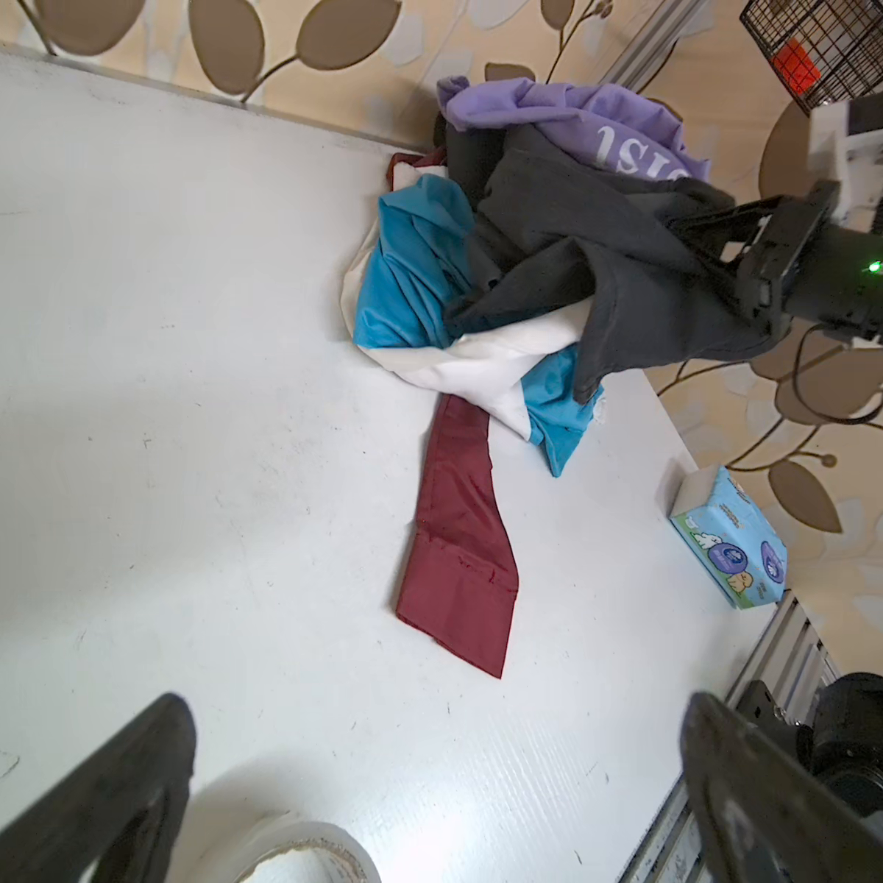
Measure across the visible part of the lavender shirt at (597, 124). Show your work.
True span ≈ 28.4 cm
Edge pixels: (440, 80), (683, 148)
Span in the image = √((683 - 440)² + (148 - 80)²) = 252 px
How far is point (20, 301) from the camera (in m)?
0.296
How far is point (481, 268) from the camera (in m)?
0.479
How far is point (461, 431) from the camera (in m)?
0.451
